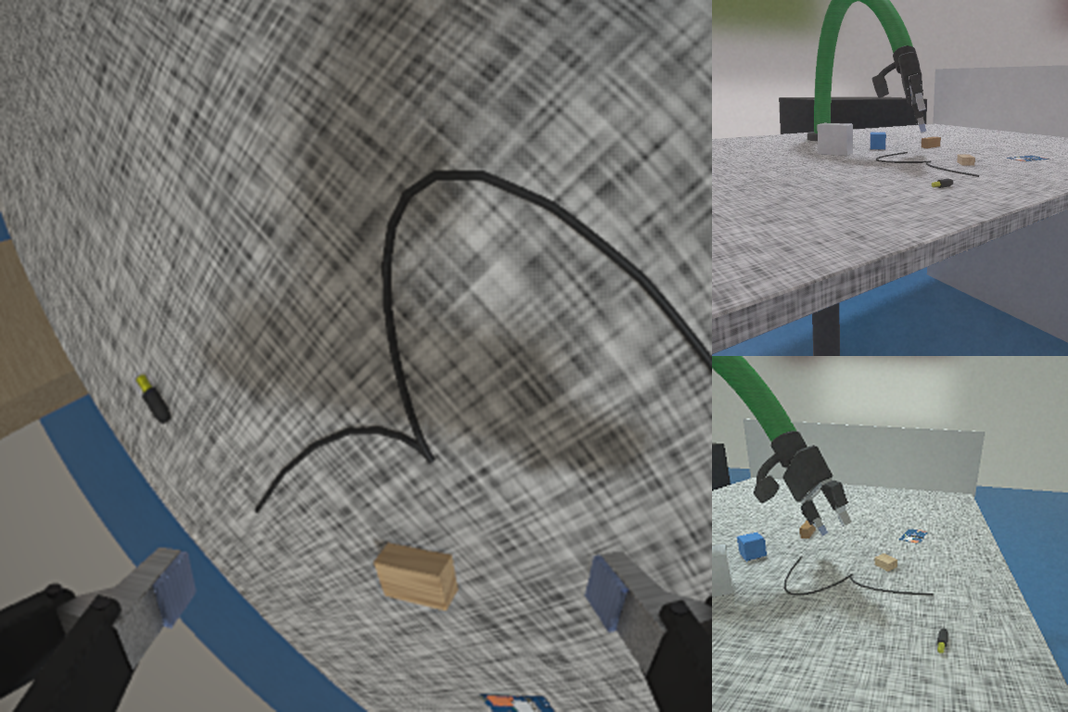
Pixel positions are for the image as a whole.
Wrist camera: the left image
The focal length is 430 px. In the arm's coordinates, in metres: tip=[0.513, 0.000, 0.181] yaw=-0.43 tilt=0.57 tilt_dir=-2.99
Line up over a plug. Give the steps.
Plug: at (153, 400)
Where the gripper would land: (491, 433)
Error right in the picture ~ -0.236 m
Error up in the picture ~ -0.044 m (measured in the arm's xy plane; from this camera angle, the point appears above the landing spot)
Picture right, in the arm's axes = (cos(yaw), sin(yaw)) = (cos(-0.43), sin(-0.43)) = (0.909, -0.417)
Picture up, in the arm's axes = (-sin(yaw), cos(yaw)) = (0.417, 0.909)
Move = error right * picture right + error up * picture up = -0.236 * (0.909, -0.417) + (-0.044) * (0.417, 0.909) = (-0.233, 0.058) m
Goal = tip + move = (0.513, 0.000) + (-0.233, 0.058) = (0.280, 0.058) m
Length of the move = sqrt((-0.233)**2 + 0.058**2) = 0.240 m
Already lined up (within 0.02 m)? 0.240 >= 0.02, so no
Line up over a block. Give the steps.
Block: at (416, 575)
Where the gripper would land: (491, 433)
Error right in the picture ~ -0.021 m
Error up in the picture ~ -0.081 m
Picture right, in the arm's axes = (cos(yaw), sin(yaw)) = (cos(-0.43), sin(-0.43)) = (0.909, -0.417)
Picture up, in the arm's axes = (-sin(yaw), cos(yaw)) = (0.417, 0.909)
Move = error right * picture right + error up * picture up = -0.021 * (0.909, -0.417) + (-0.081) * (0.417, 0.909) = (-0.053, -0.065) m
Goal = tip + move = (0.513, 0.000) + (-0.053, -0.065) = (0.460, -0.065) m
Length of the move = sqrt((-0.053)**2 + (-0.065)**2) = 0.084 m
Already lined up (within 0.02 m)? 0.084 >= 0.02, so no
